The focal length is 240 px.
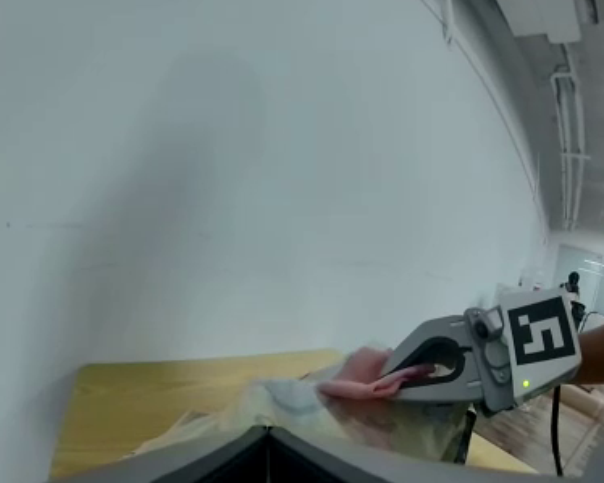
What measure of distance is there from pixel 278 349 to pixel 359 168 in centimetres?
49.7

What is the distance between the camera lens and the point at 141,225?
366 mm

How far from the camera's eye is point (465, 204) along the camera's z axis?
1.052m

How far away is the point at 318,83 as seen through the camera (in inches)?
22.10

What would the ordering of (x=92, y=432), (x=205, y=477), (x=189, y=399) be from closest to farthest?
1. (x=205, y=477)
2. (x=92, y=432)
3. (x=189, y=399)

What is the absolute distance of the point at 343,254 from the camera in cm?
62.6

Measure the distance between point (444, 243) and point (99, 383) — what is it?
115.3cm

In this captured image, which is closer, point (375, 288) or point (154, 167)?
point (154, 167)

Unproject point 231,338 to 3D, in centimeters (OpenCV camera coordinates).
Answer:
(-14.6, 20.0, 46.4)

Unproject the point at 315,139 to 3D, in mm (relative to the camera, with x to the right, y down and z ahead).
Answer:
(34, -231, 561)

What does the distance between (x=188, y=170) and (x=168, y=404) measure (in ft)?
1.279

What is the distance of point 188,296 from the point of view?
413 millimetres

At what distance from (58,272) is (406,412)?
53.9cm

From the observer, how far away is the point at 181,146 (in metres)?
0.401

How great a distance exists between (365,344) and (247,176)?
596 millimetres

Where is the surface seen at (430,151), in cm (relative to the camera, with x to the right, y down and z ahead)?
(45.1, -33.2, 84.5)

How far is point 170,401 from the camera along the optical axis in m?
0.270

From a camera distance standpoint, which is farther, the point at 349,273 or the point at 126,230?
the point at 349,273

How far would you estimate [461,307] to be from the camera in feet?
3.764

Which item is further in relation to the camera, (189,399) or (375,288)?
(375,288)

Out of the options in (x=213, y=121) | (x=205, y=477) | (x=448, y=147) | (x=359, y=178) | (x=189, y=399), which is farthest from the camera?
(x=448, y=147)

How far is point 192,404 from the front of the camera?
0.909ft

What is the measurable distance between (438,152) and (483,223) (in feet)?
2.044
